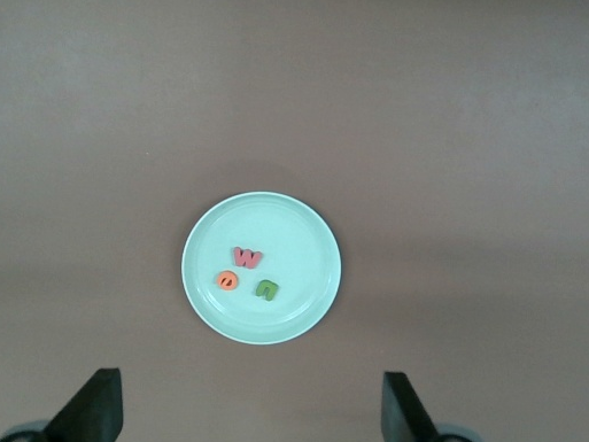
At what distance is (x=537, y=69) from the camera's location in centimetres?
55.0

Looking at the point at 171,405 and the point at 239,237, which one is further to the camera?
the point at 171,405

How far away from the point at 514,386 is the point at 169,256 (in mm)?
508

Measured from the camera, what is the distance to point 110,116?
1.771 feet

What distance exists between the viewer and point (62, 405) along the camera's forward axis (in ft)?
1.986

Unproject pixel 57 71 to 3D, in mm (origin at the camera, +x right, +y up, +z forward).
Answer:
(-286, 181, 527)

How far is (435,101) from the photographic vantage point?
1.810ft

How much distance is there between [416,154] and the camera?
0.563 metres

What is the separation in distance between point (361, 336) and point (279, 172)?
247 millimetres

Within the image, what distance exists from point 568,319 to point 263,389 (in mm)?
429

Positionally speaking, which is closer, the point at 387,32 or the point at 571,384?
the point at 387,32

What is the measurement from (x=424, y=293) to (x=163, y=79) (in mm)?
431

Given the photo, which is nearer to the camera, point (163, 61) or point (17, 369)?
point (163, 61)

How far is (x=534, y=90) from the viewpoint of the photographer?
1.817 feet

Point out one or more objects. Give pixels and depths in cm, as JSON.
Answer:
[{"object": "green plate", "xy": [261, 268], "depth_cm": 57.6}]

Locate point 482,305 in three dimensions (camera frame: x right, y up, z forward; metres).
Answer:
(0.253, -0.114, 0.601)

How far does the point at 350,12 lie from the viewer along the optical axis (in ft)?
1.735

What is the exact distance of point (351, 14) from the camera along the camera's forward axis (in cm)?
52.9
